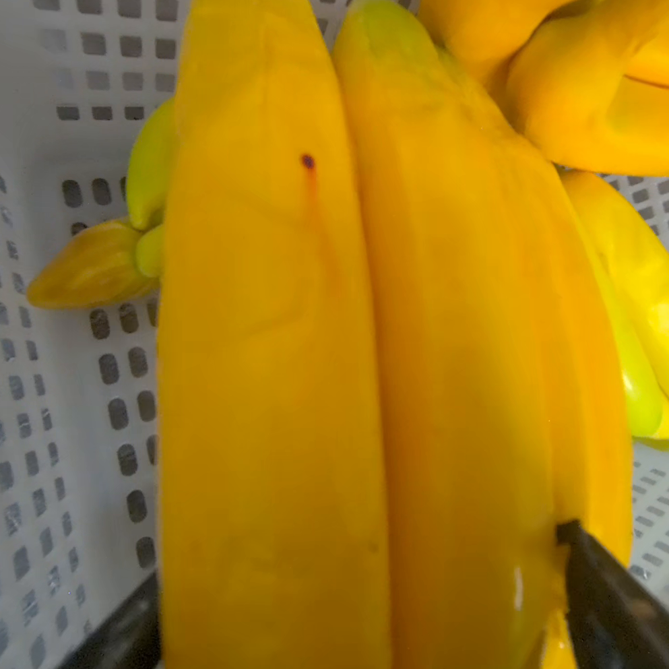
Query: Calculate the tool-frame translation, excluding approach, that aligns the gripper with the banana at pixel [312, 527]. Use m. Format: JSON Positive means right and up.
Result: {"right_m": -0.013, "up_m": 0.029}
